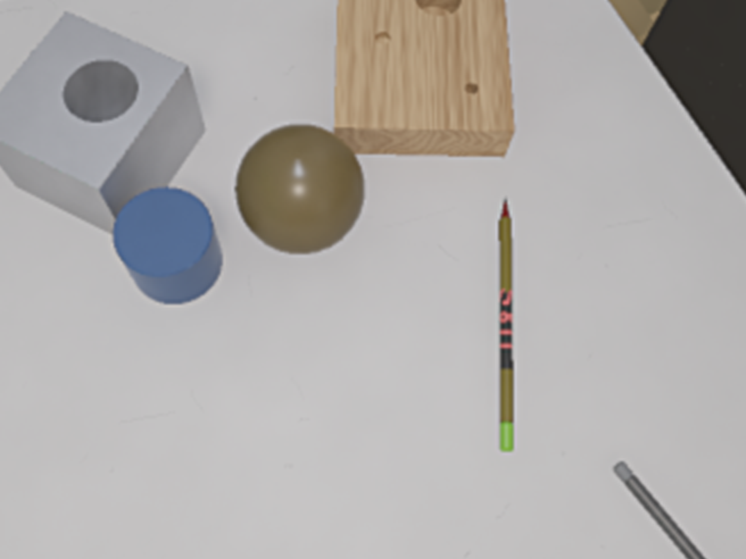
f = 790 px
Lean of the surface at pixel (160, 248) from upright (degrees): 90
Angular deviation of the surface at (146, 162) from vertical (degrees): 0
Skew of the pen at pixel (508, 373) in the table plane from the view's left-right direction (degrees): 87
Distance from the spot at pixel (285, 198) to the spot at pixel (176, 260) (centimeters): 6.1
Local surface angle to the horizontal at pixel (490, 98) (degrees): 1
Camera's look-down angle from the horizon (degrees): 68
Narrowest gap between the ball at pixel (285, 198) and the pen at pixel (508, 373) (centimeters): 7.8
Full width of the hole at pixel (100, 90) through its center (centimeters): 3.8
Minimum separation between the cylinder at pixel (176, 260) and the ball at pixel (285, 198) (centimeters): 1.4
